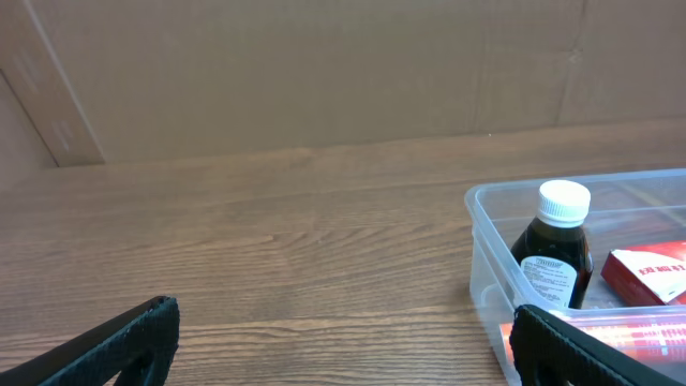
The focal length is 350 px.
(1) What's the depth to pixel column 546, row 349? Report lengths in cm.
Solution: approximately 8.0cm
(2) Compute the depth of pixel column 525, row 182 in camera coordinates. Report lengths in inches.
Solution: approximately 10.8in
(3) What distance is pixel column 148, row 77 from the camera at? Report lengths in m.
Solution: approximately 0.553m
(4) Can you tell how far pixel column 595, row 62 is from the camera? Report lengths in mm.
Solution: approximately 556mm
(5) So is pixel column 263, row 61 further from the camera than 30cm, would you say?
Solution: yes
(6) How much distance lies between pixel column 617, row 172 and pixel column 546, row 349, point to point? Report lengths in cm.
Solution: approximately 50.8cm
